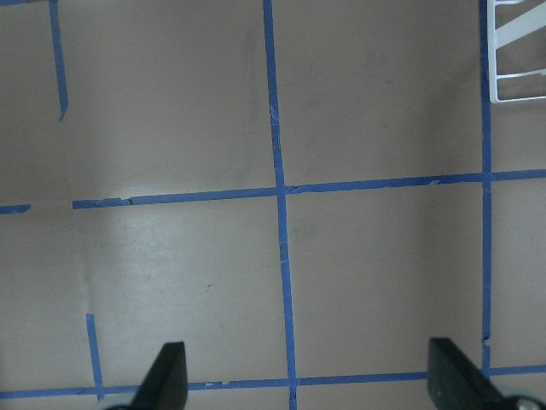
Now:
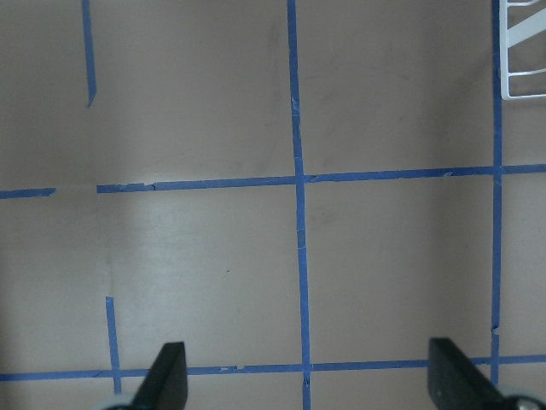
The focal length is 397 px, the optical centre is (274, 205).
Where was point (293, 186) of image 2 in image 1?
[274, 198]
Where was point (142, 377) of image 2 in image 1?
[125, 394]
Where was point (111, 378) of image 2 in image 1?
[94, 395]
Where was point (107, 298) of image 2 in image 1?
[88, 315]
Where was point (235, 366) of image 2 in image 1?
[219, 382]
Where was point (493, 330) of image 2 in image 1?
[484, 341]
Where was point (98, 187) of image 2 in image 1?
[74, 203]
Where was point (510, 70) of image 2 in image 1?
[499, 72]
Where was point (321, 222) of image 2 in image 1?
[304, 234]
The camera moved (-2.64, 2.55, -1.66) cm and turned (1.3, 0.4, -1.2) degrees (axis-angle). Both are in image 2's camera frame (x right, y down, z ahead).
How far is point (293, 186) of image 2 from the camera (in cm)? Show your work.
Match in image 1: (274, 198)
Lens distortion: small
Without the rotation = (274, 198) rotated by (-1.3, -0.4, 1.2) degrees = (271, 207)
Disparity in x = 271 − 293 = -22 px
Pixels from centre = 271 − 274 = -3 px
Depth = (focal length × move right − pixels from centre × move ahead) ÷ disparity = (397 × (-2.64) − (-3) × (-1.66)) ÷ (-22) = (-1048.08 − 4.98) ÷ (-22) = -1053.06 ÷ (-22) = 47.9 cm
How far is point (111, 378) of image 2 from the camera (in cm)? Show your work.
Match in image 1: (94, 395)
Lens distortion: small
Without the rotation = (94, 395) rotated by (-1.3, -0.4, 1.2) degrees = (85, 403)
Disparity in x = 85 − 111 = -26 px
Pixels from centre = 85 − 274 = -189 px
Depth = (focal length × move right − pixels from centre × move ahead) ÷ disparity = (397 × (-2.64) − (-189) × (-1.66)) ÷ (-26) = (-1048.08 − 313.74) ÷ (-26) = -1361.82 ÷ (-26) = 52.4 cm
